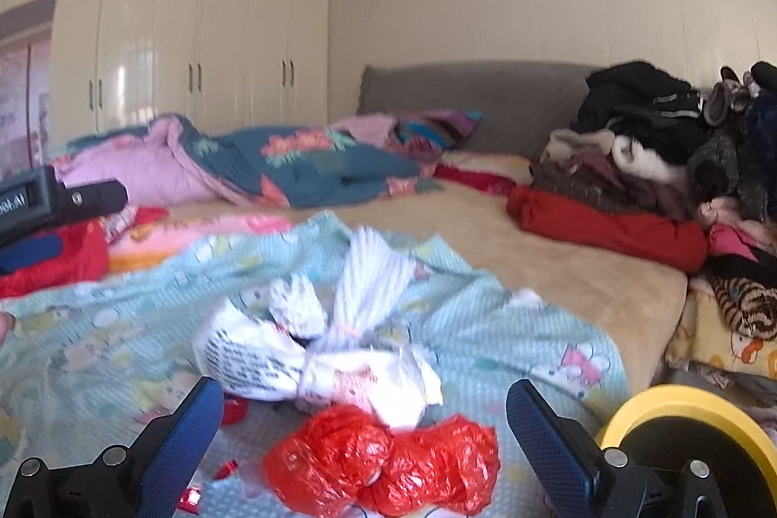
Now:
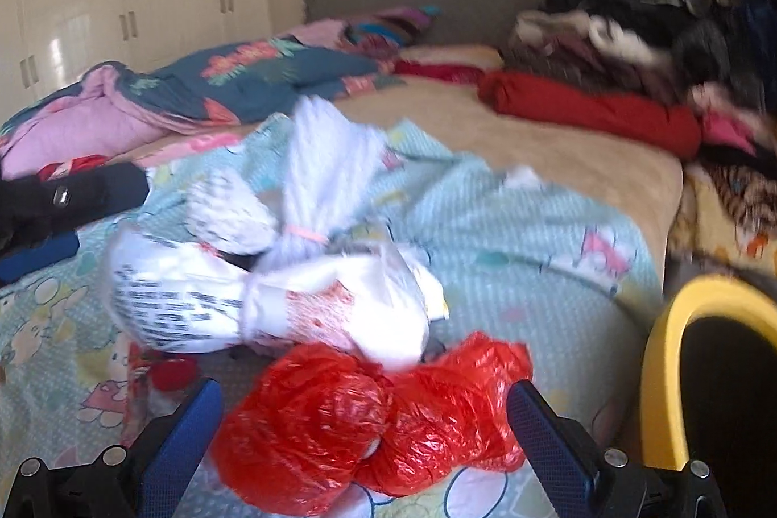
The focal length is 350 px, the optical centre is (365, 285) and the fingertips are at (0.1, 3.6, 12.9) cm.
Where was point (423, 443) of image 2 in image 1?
[409, 477]
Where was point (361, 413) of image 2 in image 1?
[372, 450]
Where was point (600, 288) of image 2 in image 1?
[570, 393]
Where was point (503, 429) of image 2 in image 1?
[466, 480]
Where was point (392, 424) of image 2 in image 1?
[390, 461]
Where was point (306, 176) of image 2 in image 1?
[354, 288]
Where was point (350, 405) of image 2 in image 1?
[366, 444]
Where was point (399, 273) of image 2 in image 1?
[410, 367]
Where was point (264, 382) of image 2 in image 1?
[312, 422]
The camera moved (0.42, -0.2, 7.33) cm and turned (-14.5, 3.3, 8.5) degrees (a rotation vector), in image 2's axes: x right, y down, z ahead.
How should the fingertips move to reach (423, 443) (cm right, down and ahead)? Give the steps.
In image 1: (409, 477)
Lens distortion: too large to triangulate
Depth by eye: about 11.4 cm
Right of the camera: about 2.1 cm
Down from the camera: about 5.6 cm
From the fingertips = (right, down, depth) - fingertips = (2.1, 5.6, 11.4) - (0.1, 3.6, 12.9) = (2.0, 2.0, -1.5) cm
Between the fingers? maybe
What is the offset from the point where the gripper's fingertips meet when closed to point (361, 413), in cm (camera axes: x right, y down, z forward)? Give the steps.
In image 1: (372, 450)
Lens distortion: too large to triangulate
Depth by eye: about 11.2 cm
Right of the camera: about -0.1 cm
Down from the camera: about 4.3 cm
From the fingertips = (right, down, depth) - fingertips = (-0.1, 4.3, 11.2) - (0.1, 3.6, 12.9) = (-0.2, 0.7, -1.7) cm
Between the fingers? yes
